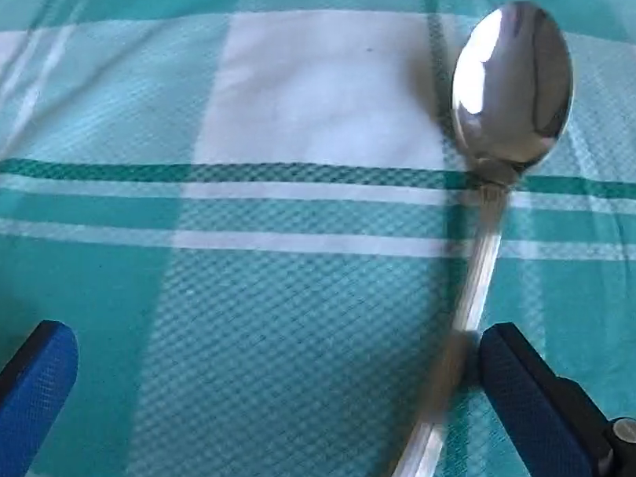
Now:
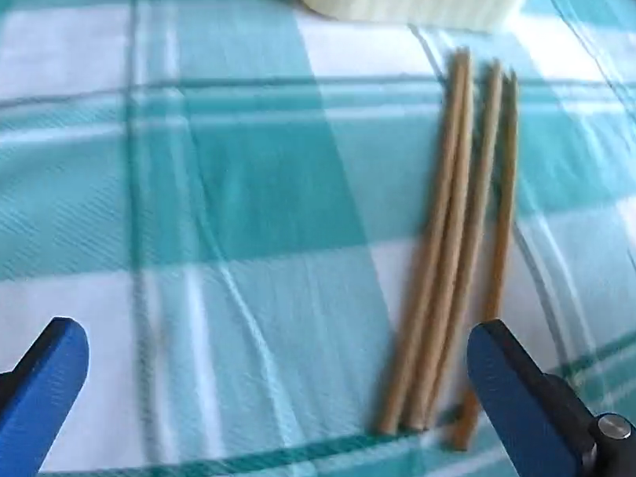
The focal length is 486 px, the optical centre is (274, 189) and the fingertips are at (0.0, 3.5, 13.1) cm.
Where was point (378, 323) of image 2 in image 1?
out of view
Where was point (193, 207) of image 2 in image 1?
out of view
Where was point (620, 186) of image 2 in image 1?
out of view
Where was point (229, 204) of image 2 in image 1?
out of view
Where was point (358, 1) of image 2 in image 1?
out of view
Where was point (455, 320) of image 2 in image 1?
out of view
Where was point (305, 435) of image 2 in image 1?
[600, 173]
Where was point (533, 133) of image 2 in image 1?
out of view
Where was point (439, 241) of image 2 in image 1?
out of view
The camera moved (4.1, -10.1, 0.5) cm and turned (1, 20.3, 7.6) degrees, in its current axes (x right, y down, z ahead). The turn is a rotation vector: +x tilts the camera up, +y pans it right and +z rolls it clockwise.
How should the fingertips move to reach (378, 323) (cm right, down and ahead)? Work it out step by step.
In image 1: out of view, so can't triangulate
Depth by eye ≈ 18.4 cm
Right of the camera ≈ 4.1 cm
Down from the camera ≈ 5.3 cm
Offset = (right, down, depth) - fingertips = (4.1, 5.3, 18.4) - (0.0, 3.5, 13.1) = (4.1, 1.8, 5.3) cm
Is that point where the fingertips would close? no
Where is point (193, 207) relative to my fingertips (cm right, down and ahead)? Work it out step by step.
In image 1: out of view, so can't triangulate
Depth by eye ≈ 20.1 cm
Right of the camera = (x - centre x) * depth / focal length = (193 - 274) * 20.1 / 486 = -3.4 cm
Down from the camera = (y - centre y) * depth / focal length = (207 - 189) * 20.1 / 486 = 0.7 cm
Offset = (right, down, depth) - fingertips = (-3.4, 0.7, 20.1) - (0.0, 3.5, 13.1) = (-3.4, -2.8, 7.0) cm
Is that point where the fingertips would close? no
